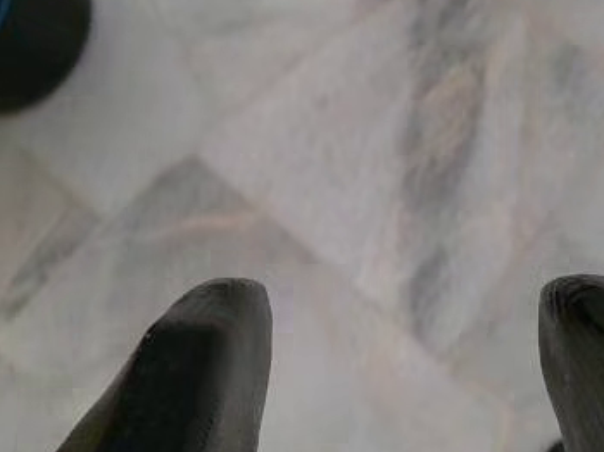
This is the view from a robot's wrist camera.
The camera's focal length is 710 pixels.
### The spot at pixel [454, 288] and the spot at pixel [159, 413]: which one is nearer to the camera?
The spot at pixel [159, 413].

### How much distance separates the camera from the spot at pixel [359, 416]?
Approx. 659 mm.

### Please tell me the depth of the spot at pixel [397, 251] as seen from the camera.
Approx. 681 mm.

### How much distance separates the camera from the spot at pixel [477, 326]?
Approx. 641 mm.

### The spot at pixel [254, 247] — depth?
Approx. 734 mm.

### From this vantage point, how far off is the spot at pixel [434, 359]?
Approx. 648 mm.

